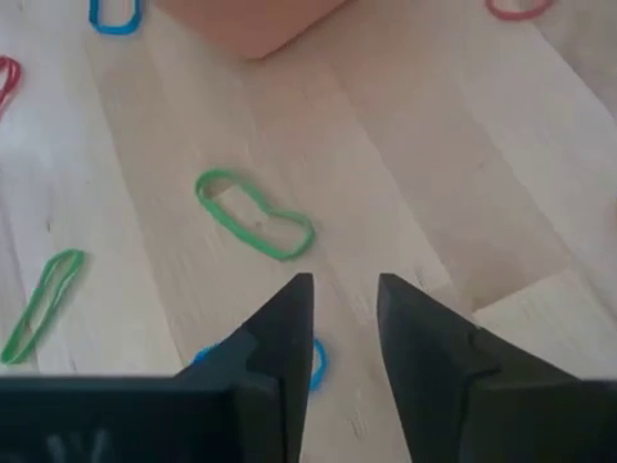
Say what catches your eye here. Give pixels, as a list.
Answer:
- blue band (321, 367)

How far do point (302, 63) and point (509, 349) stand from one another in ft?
0.68

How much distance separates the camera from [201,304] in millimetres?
222

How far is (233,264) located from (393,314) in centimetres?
14.3

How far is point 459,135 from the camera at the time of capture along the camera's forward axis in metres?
0.20

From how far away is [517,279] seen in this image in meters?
0.18

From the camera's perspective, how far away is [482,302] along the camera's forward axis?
18.0cm

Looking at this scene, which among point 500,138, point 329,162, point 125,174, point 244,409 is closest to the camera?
point 244,409

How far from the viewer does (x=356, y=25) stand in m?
0.23

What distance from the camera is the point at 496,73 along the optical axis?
20.0 cm

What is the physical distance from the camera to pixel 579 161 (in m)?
0.18

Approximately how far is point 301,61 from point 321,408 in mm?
183

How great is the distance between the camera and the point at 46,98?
300 millimetres

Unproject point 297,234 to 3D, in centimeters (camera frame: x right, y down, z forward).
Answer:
(-0.6, 0.2, 21.4)

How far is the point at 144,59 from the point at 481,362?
0.939ft

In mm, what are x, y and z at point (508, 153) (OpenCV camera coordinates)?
(91, -35, 190)

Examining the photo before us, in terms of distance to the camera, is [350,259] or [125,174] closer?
[350,259]

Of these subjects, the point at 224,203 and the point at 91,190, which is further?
the point at 91,190
